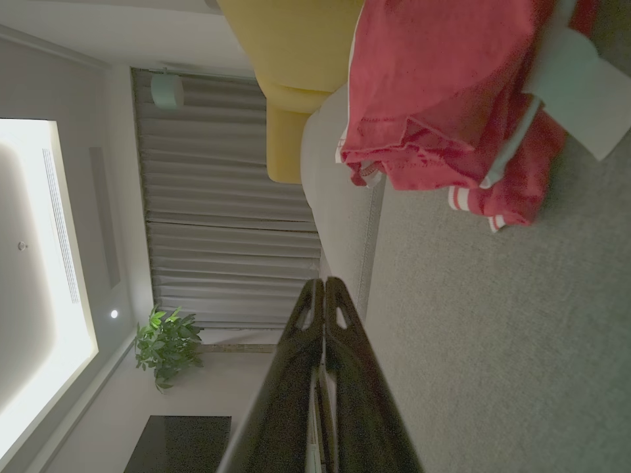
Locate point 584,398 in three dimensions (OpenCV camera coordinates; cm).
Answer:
(10.2, 6.1, 11.3)

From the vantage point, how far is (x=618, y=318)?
10.5 cm

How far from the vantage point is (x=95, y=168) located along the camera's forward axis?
10.515 ft

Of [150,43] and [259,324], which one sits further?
[259,324]

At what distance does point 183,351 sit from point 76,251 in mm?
1370

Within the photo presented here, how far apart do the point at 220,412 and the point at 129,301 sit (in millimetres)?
1905

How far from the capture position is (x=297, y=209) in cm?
378.9

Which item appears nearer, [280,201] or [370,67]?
[370,67]

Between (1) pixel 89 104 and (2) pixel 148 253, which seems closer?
(1) pixel 89 104

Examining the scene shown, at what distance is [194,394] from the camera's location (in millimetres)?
3063

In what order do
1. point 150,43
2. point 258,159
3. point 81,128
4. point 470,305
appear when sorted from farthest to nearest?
point 258,159
point 81,128
point 150,43
point 470,305

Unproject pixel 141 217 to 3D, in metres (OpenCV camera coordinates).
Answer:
(-1.923, -0.211, 3.638)

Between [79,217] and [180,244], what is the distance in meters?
1.039

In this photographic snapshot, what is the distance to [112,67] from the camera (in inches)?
126.51

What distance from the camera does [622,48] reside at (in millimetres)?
113

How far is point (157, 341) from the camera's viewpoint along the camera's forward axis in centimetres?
316.6

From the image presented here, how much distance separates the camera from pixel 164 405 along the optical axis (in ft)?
9.573

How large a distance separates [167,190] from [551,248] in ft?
12.939

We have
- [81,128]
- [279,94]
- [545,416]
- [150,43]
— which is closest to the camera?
[545,416]

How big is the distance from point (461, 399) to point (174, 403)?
3.448 meters

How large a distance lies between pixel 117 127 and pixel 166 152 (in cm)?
49.5

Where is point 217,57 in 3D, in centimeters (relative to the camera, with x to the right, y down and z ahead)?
(-73.3, -133.6, 252.7)

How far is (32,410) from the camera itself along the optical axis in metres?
2.372
